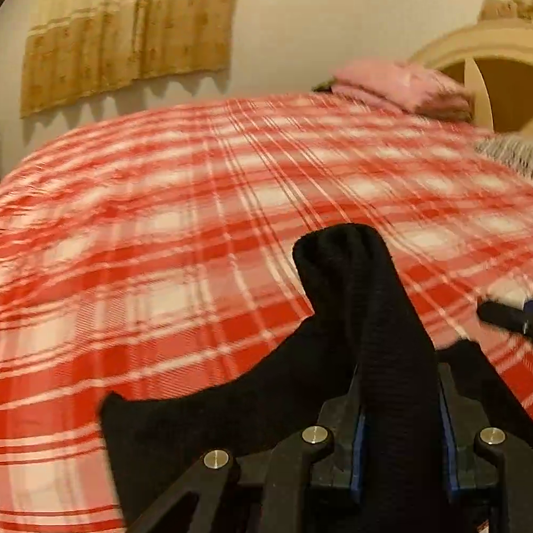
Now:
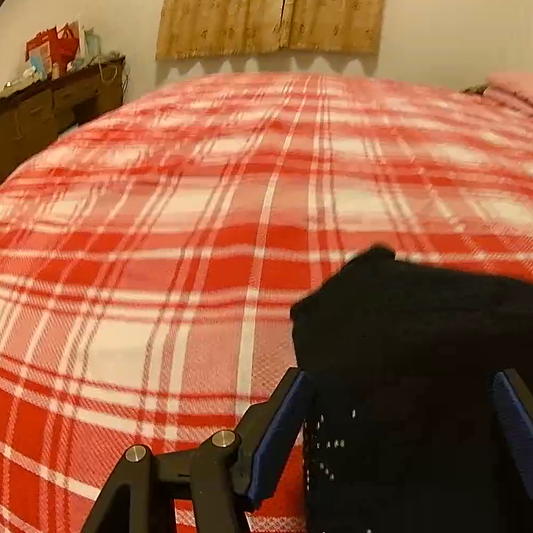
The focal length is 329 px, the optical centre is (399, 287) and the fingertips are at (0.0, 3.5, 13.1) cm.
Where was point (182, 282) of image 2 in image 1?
[59, 422]
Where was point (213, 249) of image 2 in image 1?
[71, 386]
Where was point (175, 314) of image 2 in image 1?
[63, 451]
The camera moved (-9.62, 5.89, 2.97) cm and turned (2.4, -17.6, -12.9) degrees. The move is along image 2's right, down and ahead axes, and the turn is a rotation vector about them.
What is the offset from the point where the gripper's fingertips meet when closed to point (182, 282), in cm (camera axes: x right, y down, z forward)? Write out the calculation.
Same point in image 1: (59, 422)
Lens distortion: too large to triangulate
Estimated depth ≈ 17.4 cm
Right of the camera ≈ -13.7 cm
Down from the camera ≈ -0.3 cm
Offset = (right, down, depth) − fingertips = (-13.7, -0.3, 17.4) − (0.0, 3.5, 13.1) = (-13.7, -3.8, 4.3) cm
Between the fingers? no
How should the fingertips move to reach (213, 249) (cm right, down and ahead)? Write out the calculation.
Same point in image 1: (71, 386)
Lens distortion: too large to triangulate
Estimated depth ≈ 20.1 cm
Right of the camera ≈ -12.9 cm
Down from the camera ≈ -2.6 cm
Offset = (right, down, depth) − fingertips = (-12.9, -2.6, 20.1) − (0.0, 3.5, 13.1) = (-12.9, -6.1, 7.0) cm
Between the fingers? no
